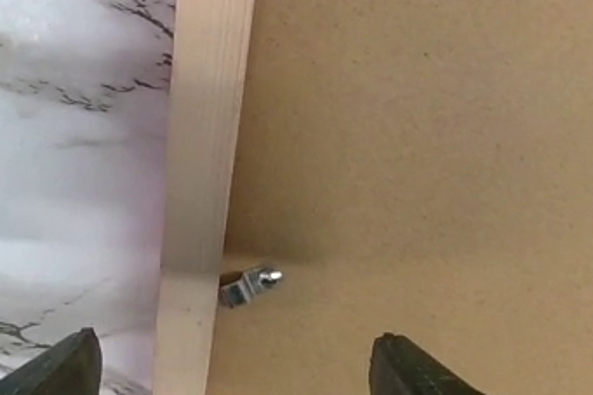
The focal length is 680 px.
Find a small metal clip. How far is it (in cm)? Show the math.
Location: (239, 287)
Opposite edges: (217, 293), (281, 278)
Size in pixels = sqrt((281 - 217)**2 + (293 - 278)**2) = 66 px
Actual size ~ 1.8 cm
Depth = focal length * actual size / size in pixels = 680 * 1.8 / 66 = 18.5 cm
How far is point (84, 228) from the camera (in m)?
0.17
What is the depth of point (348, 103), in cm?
15.7
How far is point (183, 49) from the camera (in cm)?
13.8
